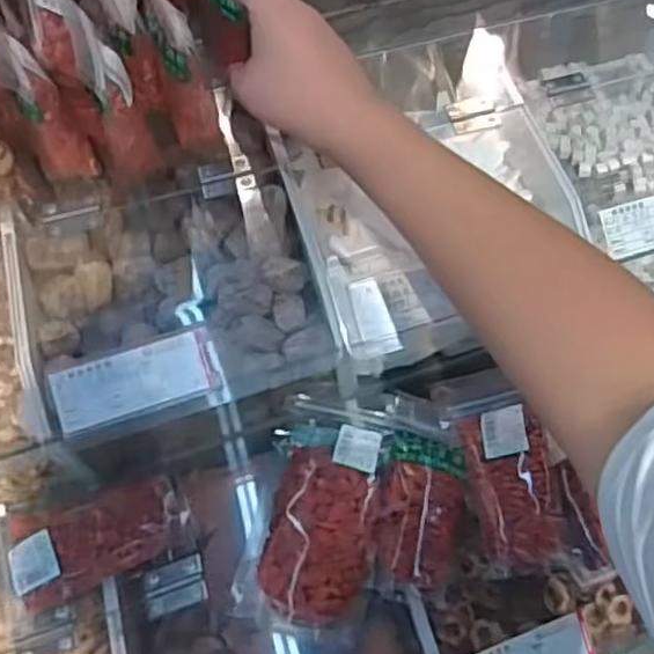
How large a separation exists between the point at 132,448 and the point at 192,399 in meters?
0.104

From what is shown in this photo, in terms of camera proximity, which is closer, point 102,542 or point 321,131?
point 321,131

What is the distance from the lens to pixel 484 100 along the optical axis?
1.966 ft

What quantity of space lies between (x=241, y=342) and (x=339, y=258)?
0.306 ft

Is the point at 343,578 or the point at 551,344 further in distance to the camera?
the point at 343,578

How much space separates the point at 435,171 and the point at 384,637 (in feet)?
1.107

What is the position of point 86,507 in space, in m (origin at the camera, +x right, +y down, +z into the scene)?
(-0.172, 0.129, 0.608)

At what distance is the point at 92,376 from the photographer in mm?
522

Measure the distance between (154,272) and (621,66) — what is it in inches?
18.55

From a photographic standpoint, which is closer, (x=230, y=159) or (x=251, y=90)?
(x=251, y=90)

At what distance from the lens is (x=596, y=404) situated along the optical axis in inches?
15.94

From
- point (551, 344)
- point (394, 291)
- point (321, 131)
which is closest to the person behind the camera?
point (551, 344)

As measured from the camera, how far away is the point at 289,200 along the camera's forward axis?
0.569 meters

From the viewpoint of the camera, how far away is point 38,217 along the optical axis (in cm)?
57.2

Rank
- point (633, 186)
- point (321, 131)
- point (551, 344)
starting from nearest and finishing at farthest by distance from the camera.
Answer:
point (551, 344) → point (321, 131) → point (633, 186)

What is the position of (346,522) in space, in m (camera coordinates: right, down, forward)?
(0.016, 0.134, 0.554)

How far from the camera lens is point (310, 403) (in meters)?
0.591

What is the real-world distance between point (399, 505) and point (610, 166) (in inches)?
14.56

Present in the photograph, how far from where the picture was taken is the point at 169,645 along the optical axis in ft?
1.924

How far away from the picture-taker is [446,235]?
446 mm

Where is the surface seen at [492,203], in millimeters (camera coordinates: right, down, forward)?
(97, -73, 435)

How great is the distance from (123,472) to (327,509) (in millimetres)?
161

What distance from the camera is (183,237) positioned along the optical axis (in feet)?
1.872
